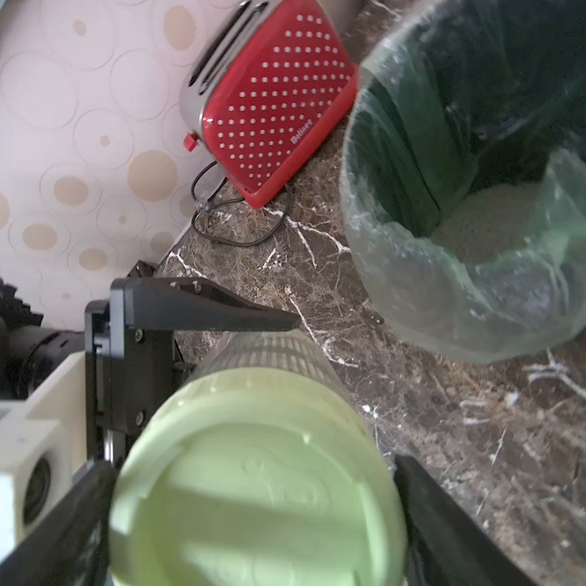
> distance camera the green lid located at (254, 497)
8.3 cm
